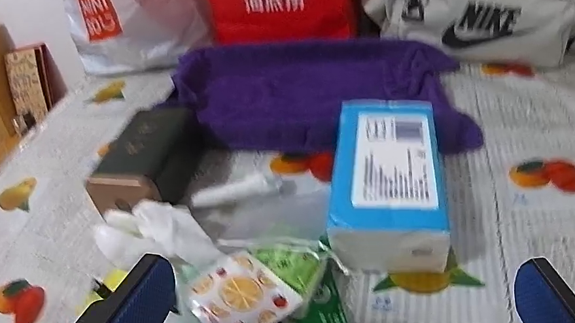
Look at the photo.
which direction does the grey Nike bag located at column 480, row 6 need to be dragged to reach the dark tin box located at column 148, row 156, right or left?
left
Based on the image, is the blue tissue pack located at column 390, row 178 more than 0.2 m across?
nope
Which direction, right or left, would a robot push the grey Nike bag located at column 480, row 6 to get it to the purple towel located at column 297, row 88?
left
is the blue tissue pack located at column 390, row 178 left or right of the purple towel located at column 297, row 88 in this picture?
right
relative to the camera, is the blue tissue pack located at column 390, row 178 farther or closer than the grey Nike bag located at column 480, row 6?
closer
